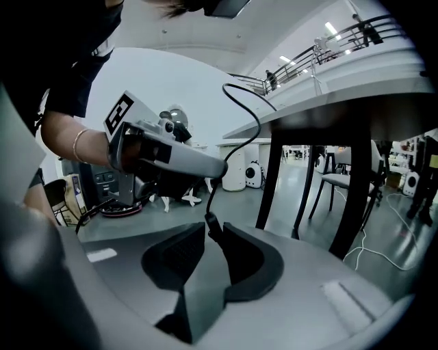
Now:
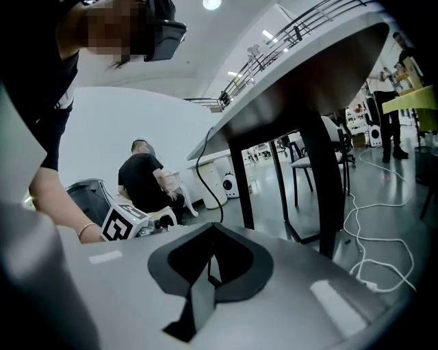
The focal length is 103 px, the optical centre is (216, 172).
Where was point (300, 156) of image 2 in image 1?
[332, 171]
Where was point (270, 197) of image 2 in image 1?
[287, 199]
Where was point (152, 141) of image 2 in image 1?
[188, 109]
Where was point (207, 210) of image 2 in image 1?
[222, 190]
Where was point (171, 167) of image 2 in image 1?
[200, 140]
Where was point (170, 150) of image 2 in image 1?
[203, 123]
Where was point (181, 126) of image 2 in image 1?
[220, 101]
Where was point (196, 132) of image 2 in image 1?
[233, 111]
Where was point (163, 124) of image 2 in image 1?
[202, 95]
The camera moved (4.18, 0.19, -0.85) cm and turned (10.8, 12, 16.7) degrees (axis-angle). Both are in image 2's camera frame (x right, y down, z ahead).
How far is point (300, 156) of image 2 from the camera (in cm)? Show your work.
In image 1: (332, 171)
Lens distortion: too large to triangulate
Estimated depth ~ 92.4 cm
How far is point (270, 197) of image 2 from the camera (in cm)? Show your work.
In image 1: (287, 199)
Lens distortion: too large to triangulate
Estimated depth ~ 130.1 cm
